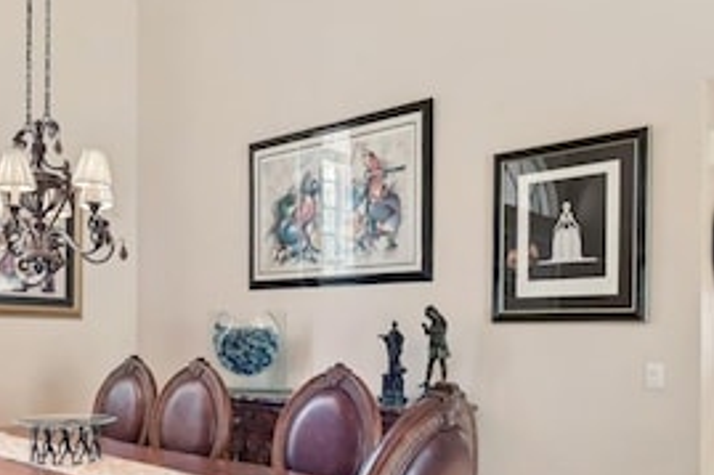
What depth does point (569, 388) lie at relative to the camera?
3563 mm

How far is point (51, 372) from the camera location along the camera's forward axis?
4.87 metres

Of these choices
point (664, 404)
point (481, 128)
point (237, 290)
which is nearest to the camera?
point (664, 404)

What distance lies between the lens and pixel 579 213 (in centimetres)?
362

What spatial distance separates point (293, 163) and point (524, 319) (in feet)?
5.82

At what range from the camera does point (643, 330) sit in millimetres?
3417

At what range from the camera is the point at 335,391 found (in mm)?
2585

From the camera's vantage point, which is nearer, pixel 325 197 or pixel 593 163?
pixel 593 163

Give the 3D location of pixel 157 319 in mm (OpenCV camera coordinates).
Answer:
(-1478, 609, 5330)

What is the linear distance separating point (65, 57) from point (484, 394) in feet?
12.1

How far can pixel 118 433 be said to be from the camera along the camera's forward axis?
3.25 meters

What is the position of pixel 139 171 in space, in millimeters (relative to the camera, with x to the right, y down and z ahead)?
(-1672, -491, 5629)

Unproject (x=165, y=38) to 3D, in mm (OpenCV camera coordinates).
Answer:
(-1424, -1424, 5571)

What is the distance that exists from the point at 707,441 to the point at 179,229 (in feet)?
11.5

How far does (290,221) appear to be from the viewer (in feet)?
15.3

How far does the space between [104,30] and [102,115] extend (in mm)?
629

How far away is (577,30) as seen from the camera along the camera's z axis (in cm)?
375

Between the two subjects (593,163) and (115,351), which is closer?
(593,163)

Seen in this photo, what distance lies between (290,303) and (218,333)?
516 millimetres

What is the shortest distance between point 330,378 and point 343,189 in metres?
1.97

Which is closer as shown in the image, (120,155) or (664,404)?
(664,404)

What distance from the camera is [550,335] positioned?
3.65m

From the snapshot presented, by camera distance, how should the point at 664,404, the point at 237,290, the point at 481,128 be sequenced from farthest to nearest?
the point at 237,290 > the point at 481,128 > the point at 664,404
